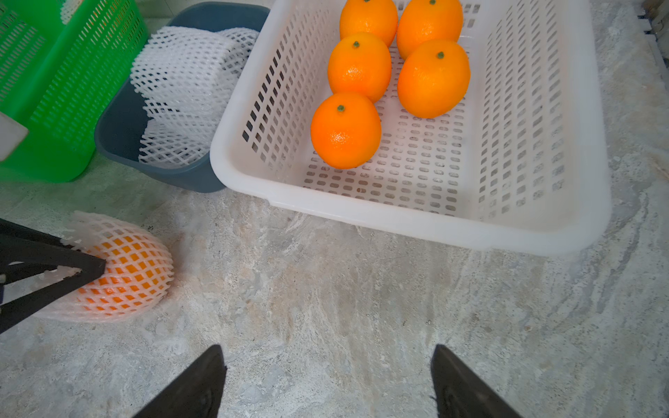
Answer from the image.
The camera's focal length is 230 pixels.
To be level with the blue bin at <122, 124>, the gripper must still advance two hundred forty-six millimetres.
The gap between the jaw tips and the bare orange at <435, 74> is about two hundred sixty-nine millimetres.
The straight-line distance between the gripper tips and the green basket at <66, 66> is four hundred forty-three millimetres.
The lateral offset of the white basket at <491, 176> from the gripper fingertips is one hundred sixty-one millimetres right.
